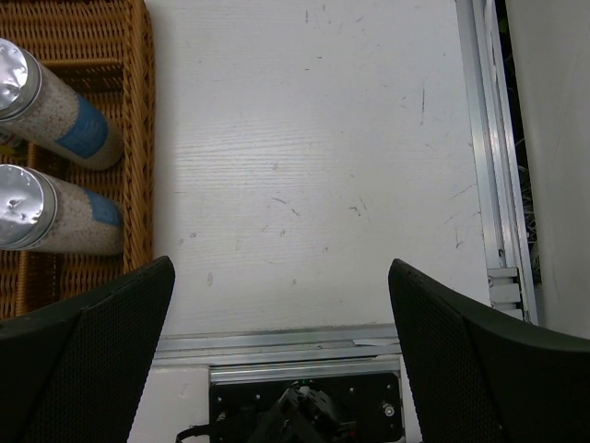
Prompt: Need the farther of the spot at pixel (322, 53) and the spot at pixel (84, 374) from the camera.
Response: the spot at pixel (322, 53)

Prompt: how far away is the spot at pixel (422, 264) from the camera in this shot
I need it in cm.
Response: 40.2cm

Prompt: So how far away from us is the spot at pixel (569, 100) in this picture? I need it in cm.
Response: 41.2cm

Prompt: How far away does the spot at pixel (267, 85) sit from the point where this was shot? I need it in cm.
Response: 42.1cm

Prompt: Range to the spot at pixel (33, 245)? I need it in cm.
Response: 24.7cm

